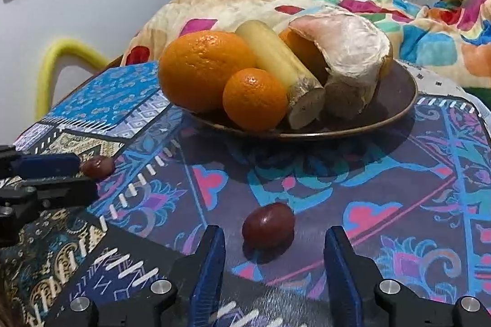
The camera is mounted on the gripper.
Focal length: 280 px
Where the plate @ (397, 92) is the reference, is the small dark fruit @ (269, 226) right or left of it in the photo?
Left
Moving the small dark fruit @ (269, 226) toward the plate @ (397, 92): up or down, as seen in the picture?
Up
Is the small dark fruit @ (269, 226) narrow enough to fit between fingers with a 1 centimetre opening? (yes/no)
No
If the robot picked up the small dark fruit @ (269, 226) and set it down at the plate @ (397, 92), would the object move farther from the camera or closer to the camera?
Farther
